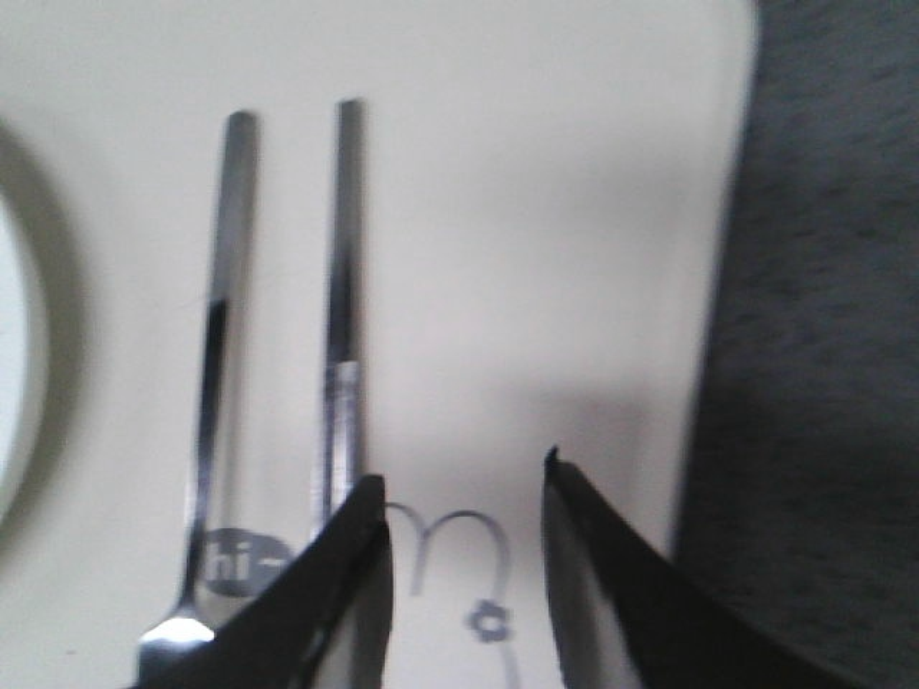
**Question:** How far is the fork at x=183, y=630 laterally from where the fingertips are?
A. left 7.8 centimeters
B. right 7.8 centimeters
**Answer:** A

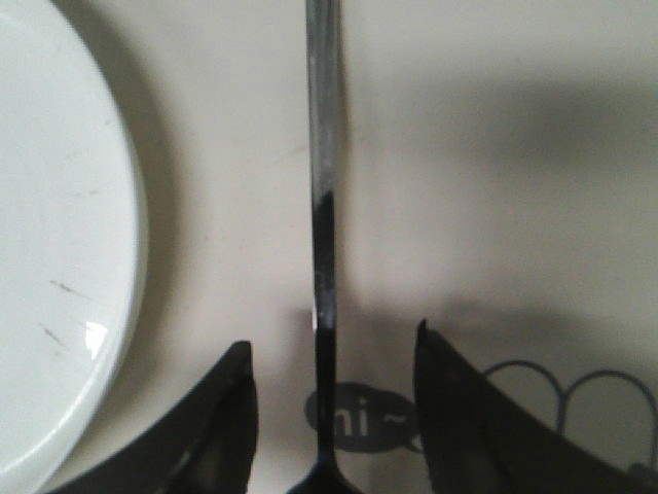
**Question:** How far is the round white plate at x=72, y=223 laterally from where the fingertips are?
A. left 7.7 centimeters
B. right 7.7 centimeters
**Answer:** A

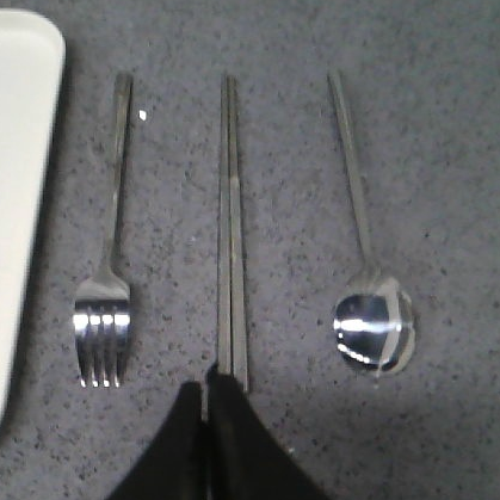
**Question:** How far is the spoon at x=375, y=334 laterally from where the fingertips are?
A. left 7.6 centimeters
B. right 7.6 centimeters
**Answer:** B

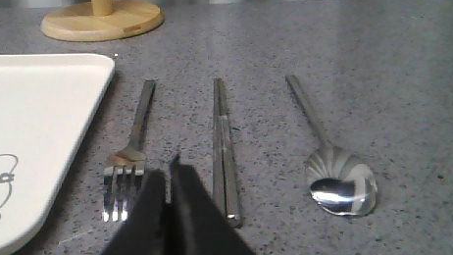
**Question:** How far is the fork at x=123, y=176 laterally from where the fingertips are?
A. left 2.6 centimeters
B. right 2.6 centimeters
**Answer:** A

